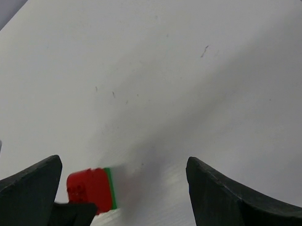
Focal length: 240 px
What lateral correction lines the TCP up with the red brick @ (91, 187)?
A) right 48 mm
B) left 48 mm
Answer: B
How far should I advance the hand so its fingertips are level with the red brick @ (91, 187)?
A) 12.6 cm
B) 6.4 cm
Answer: B
